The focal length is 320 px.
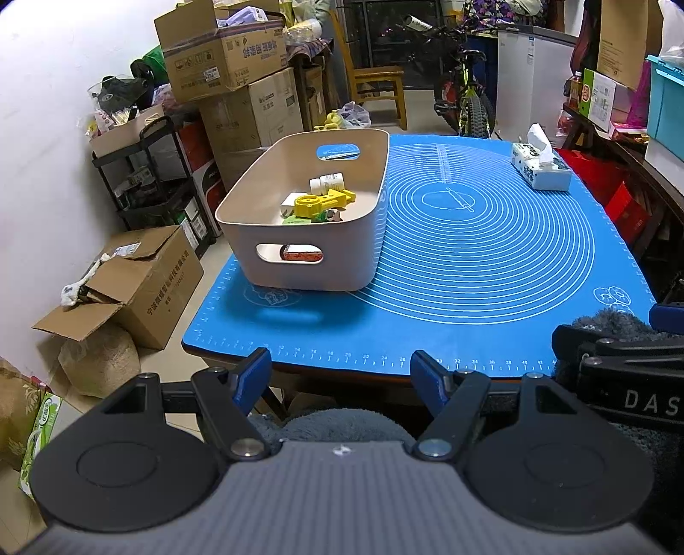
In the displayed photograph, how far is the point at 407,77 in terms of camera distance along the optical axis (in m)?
2.84

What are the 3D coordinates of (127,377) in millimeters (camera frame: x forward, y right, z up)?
(789, -669, -307)

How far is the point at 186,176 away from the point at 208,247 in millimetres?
333

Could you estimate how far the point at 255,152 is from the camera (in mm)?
1111

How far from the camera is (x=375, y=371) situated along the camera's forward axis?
32.2 cm

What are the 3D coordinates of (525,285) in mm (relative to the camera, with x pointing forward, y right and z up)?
(373, 240, -10)

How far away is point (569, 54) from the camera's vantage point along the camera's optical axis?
955mm

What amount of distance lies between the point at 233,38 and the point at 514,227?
996 mm

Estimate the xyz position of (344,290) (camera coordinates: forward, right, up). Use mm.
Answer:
(393, 1, -15)

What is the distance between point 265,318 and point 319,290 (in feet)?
0.26

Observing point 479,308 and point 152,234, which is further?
point 152,234

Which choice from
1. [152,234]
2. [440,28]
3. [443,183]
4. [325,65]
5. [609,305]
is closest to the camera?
[609,305]

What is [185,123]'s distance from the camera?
1.04 metres

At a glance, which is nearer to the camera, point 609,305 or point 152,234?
point 609,305

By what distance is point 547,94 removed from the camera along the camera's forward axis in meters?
1.16

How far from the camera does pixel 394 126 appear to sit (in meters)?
2.12

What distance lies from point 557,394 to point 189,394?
11.1cm

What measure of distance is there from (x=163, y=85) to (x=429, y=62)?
108.90 inches

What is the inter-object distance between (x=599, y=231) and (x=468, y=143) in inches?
16.31

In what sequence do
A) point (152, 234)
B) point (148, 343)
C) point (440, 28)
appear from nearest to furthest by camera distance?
1. point (148, 343)
2. point (152, 234)
3. point (440, 28)

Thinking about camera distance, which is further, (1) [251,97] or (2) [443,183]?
(1) [251,97]

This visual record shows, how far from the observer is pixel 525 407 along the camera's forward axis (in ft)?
0.22

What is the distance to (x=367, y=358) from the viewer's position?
33.4 centimetres
